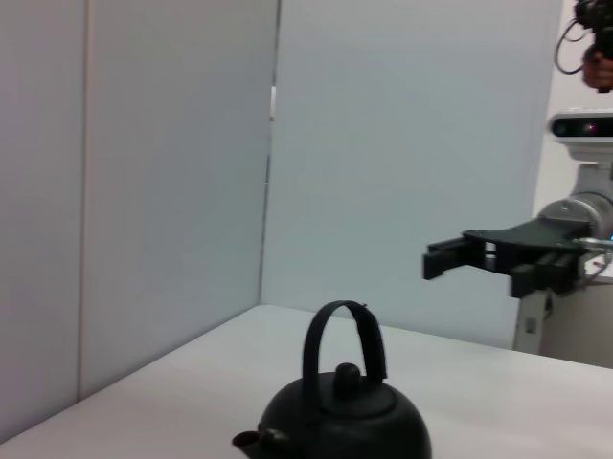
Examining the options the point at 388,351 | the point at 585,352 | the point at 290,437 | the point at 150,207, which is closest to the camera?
the point at 290,437

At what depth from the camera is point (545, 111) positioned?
0.78 m

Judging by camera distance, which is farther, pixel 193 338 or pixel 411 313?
pixel 411 313

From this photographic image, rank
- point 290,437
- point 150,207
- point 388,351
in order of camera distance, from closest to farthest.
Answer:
point 290,437
point 150,207
point 388,351

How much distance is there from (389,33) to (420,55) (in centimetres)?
5.7

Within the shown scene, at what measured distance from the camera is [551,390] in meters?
0.70

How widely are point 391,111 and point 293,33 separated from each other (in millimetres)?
195

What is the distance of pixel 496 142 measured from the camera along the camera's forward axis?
2.663 feet

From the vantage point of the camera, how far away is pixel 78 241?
56.3cm

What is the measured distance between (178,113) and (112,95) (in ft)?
0.38

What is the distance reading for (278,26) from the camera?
0.90 meters

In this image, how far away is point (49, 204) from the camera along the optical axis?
523 millimetres

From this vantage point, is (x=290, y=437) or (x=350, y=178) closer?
(x=290, y=437)

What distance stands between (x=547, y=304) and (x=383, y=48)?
127.4 centimetres

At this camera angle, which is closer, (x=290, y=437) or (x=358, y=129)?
(x=290, y=437)

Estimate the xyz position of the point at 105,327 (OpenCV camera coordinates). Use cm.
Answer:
(-20.5, 10.1, 61.9)

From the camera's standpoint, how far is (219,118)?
773mm

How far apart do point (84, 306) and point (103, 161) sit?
5.75 inches

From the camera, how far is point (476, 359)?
783 mm

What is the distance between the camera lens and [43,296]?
1.750 ft

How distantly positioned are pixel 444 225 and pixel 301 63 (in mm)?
328

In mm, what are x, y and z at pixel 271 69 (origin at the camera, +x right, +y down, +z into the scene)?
(-44, -251, 902)

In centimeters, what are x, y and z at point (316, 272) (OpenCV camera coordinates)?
(2.7, 6.5, 93.6)
